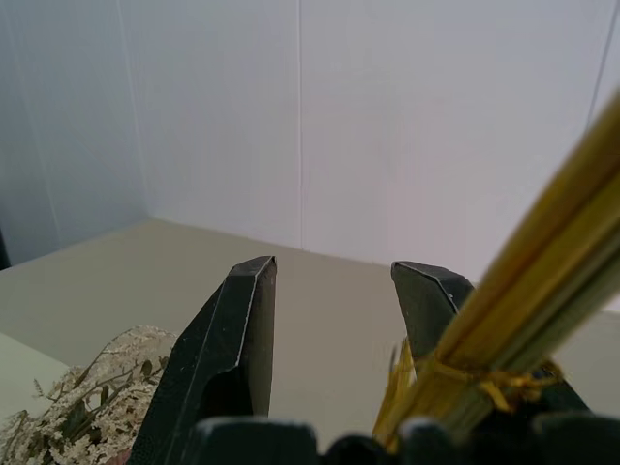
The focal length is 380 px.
less depth (pixel x=507, y=113 vs pixel x=132, y=105): Pixel x=507, y=113
nearest pick (pixel x=333, y=230, pixel x=416, y=388): Pixel x=416, y=388
pixel x=445, y=337 z-depth: 7.2 centimeters
depth offset pixel x=35, y=38 relative to pixel x=373, y=203: 24.6 centimeters
